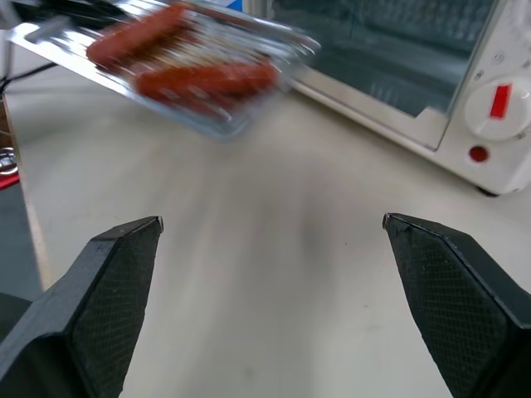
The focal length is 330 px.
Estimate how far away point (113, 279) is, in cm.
6.8
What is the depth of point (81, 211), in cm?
26.6
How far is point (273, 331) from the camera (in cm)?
18.6
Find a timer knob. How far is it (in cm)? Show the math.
Position in the image: (499, 105)
Opposite edges: (497, 80), (497, 141)
Span in the image = 141 - 80 = 61 px
Physical span ≈ 4.1 cm
Distance from the camera = focal length · physical span / span in the image = 330 · 4.1 / 61 = 22.2 cm
